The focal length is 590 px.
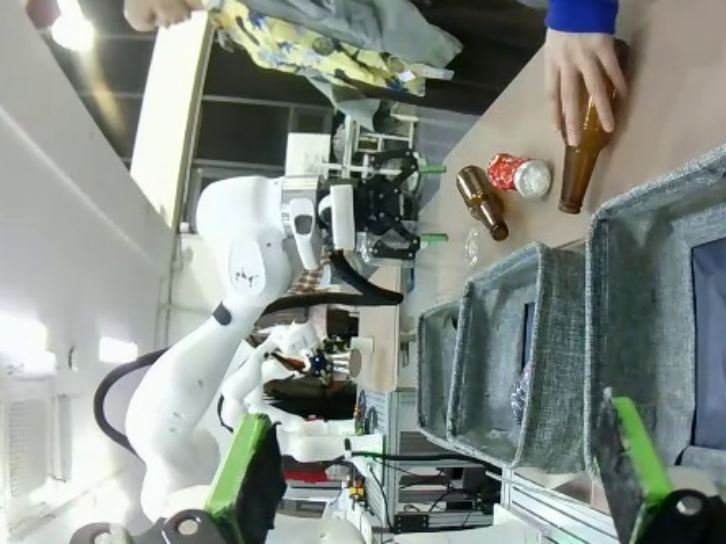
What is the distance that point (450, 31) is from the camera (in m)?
1.398

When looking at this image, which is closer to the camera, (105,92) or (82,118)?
(82,118)

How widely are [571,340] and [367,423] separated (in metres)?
2.235

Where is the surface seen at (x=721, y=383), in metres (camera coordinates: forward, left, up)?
(0.381, -0.266, -0.085)

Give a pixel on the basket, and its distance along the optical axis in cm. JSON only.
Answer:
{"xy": [638, 283], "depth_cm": 45.8}

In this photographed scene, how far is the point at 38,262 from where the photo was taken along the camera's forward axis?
2.905 m

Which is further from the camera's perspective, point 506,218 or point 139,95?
point 139,95

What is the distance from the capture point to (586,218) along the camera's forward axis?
63.3 centimetres

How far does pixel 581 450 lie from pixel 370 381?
2297 millimetres

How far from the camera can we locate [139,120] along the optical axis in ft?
16.982

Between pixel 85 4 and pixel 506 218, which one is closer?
pixel 506 218

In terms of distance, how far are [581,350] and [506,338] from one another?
272 millimetres

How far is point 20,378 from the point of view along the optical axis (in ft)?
8.726

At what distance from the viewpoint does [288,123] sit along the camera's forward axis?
210.41 inches

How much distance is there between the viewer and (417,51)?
1357 mm

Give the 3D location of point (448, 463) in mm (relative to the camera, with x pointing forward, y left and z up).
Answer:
(2492, -365, -841)

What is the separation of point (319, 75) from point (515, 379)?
1.047m

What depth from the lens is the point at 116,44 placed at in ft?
15.888
